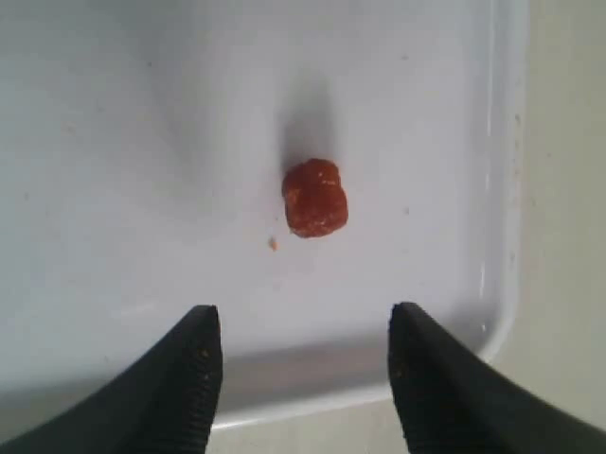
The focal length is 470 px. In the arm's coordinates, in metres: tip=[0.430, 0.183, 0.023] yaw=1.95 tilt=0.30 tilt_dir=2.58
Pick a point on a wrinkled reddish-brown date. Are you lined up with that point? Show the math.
Wrinkled reddish-brown date: at (312, 191)
Spot straight below the gripper: (274, 285)
Offset right in the image: about 0.008 m
Offset up in the image: about 0.036 m
Image right, in the arm's axes = (cos(yaw), sin(yaw)) = (cos(1.95), sin(1.95)) = (-0.370, 0.929)
Image up, in the arm's axes = (-sin(yaw), cos(yaw)) = (-0.929, -0.370)
Move = offset right * image right + offset up * image up = 0.008 * (-0.370, 0.929) + 0.036 * (-0.929, -0.370) = (-0.036, -0.006) m
Goal = tip + move = (0.430, 0.183) + (-0.036, -0.006) = (0.394, 0.177) m
Length of the move = sqrt((-0.036)^2 + (-0.006)^2) = 0.036 m
Lined up (within 0.02 m)? 0.036 >= 0.02, so no
